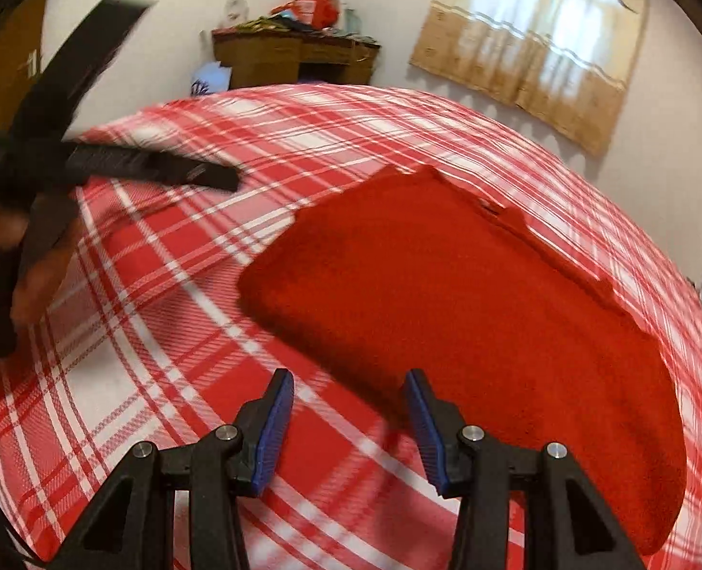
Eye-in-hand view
Question: Estimate how far from the lens the garment seen at <463, 305> is. Give it in centimeters. A rough figure will do. Answer in JSON.
Answer: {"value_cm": 16}

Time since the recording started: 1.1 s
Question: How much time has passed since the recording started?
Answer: 1.1 seconds

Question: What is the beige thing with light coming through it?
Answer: A window curtain

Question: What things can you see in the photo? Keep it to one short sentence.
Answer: I can see a red garment, a red and white plaid cloth, black gripper parts, a wooden desk with items on it, and a curtain.

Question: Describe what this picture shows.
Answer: A piece of red clothing lies on a red and white plaid cloth, with black gripper jaws in the foreground and a desk and curtained window in the background.

